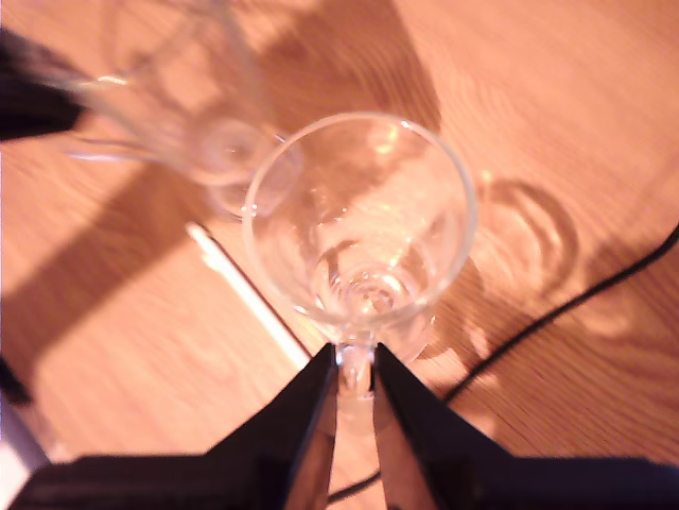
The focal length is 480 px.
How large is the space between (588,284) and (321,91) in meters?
0.185

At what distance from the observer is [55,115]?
0.158 meters

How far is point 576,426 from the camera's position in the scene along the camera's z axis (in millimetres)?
239

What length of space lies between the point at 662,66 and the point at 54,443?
1.367ft

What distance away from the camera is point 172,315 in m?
0.300

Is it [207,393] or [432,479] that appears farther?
[207,393]

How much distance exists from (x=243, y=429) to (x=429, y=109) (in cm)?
23.1

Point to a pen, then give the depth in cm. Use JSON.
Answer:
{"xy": [249, 292], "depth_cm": 28.7}

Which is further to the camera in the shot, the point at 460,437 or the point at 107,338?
the point at 107,338

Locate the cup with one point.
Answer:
(360, 219)

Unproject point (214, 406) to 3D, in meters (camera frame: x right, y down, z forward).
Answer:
(-0.078, 0.090, 0.287)

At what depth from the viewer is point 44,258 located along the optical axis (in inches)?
12.95

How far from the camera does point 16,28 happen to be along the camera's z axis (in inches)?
14.11

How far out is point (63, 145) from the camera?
0.336m

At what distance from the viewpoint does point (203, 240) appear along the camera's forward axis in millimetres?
296

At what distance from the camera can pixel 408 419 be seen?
0.294ft

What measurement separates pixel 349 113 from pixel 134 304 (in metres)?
0.181

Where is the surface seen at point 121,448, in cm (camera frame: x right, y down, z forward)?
(-13.8, 11.9, 29.8)

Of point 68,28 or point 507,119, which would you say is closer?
point 507,119
